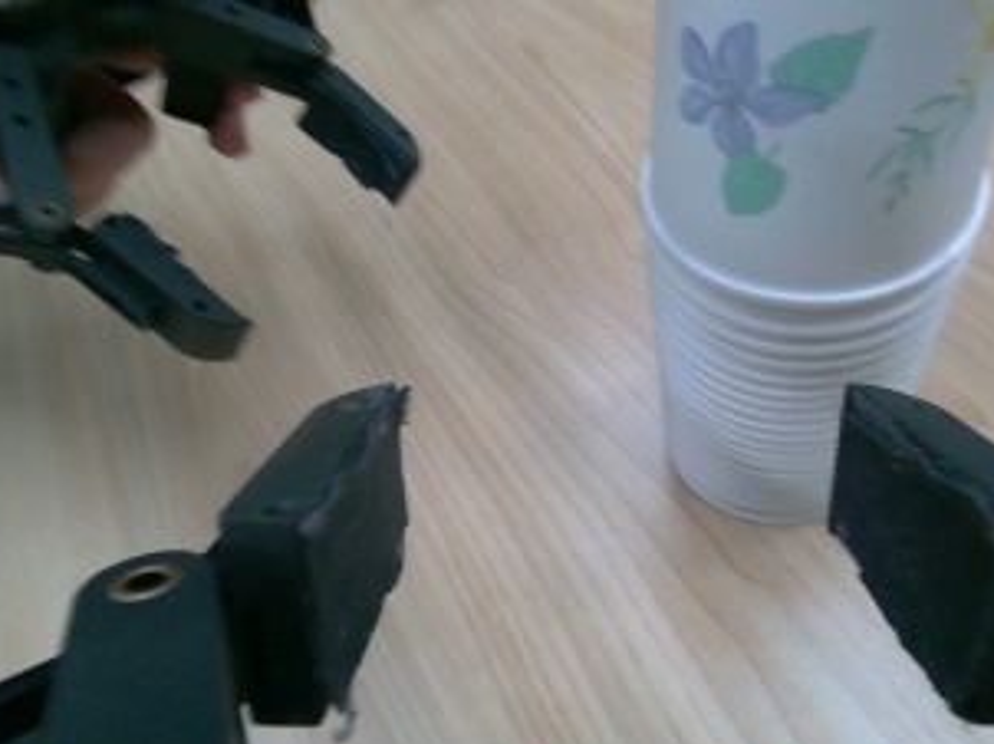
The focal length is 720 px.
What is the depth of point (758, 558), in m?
0.22
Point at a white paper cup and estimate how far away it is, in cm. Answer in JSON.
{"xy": [765, 347], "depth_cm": 15.1}
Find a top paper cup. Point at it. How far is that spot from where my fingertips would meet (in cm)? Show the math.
Where the fingertips would meet: pixel (617, 435), depth ≈ 11.2 cm
Top paper cup: pixel (831, 97), depth ≈ 11.0 cm
Ahead = object depth − fingertip depth = 11.0 − 11.2 = -0.2 cm
Right of the fingertips ≈ 3.3 cm
Down from the fingertips ≈ -5.3 cm
Distance = √(ahead² + right² + down²) = √((-0.2)² + 3.3² + (-5.3)²) = 6.2 cm
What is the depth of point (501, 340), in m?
0.29
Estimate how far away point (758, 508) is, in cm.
21.8
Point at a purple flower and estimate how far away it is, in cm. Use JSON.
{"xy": [725, 97], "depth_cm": 11.6}
